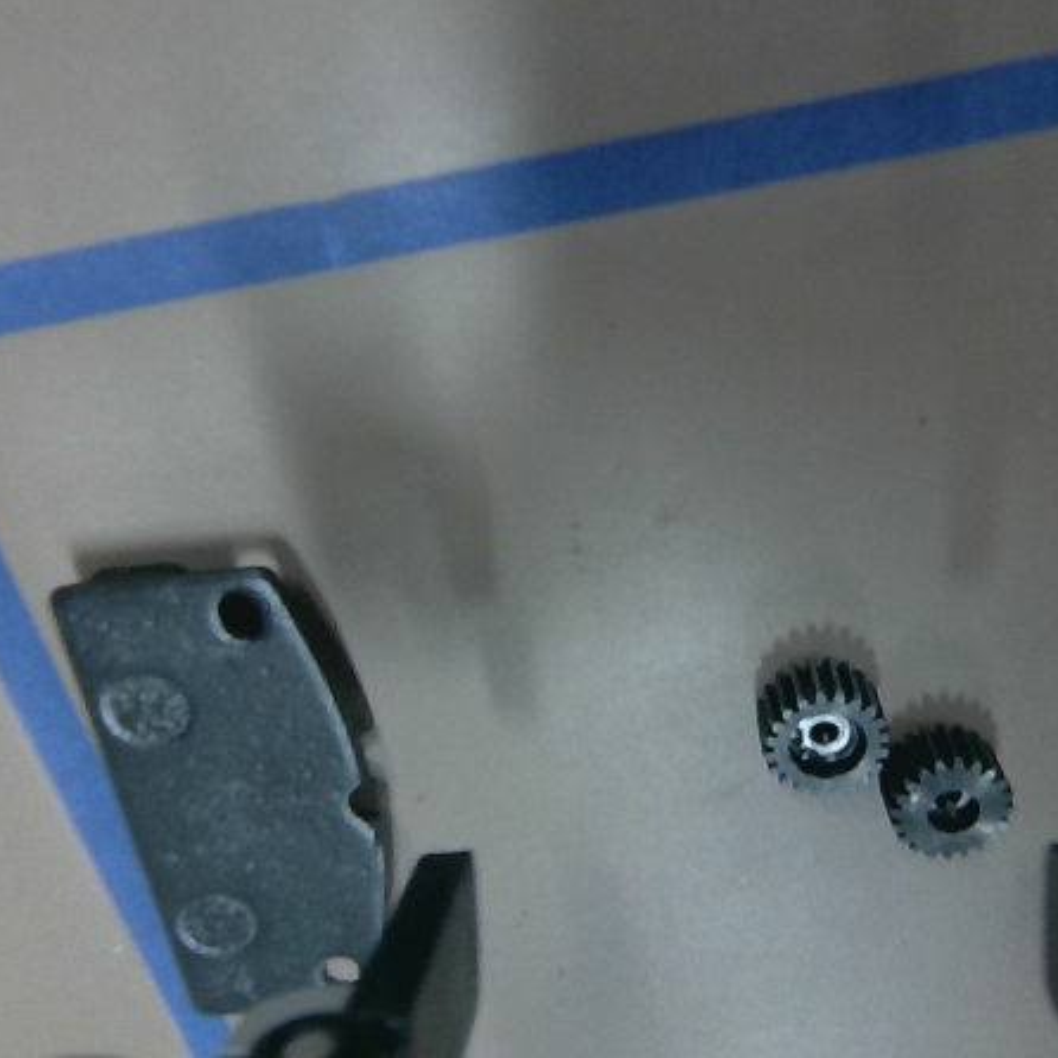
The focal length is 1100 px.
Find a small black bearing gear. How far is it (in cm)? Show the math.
Location: (824, 736)
Edge pixels: (811, 661), (834, 787)
Apparent size = sqrt((834 - 811)^2 + (787 - 661)^2) = 128 px
Actual size: about 2.2 cm
Distance = focal length * actual size / apparent size = 1100 * 2.2 / 128 = 18.9 cm
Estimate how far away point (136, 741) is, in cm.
17.8
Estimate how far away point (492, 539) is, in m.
0.177
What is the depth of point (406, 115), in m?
0.152
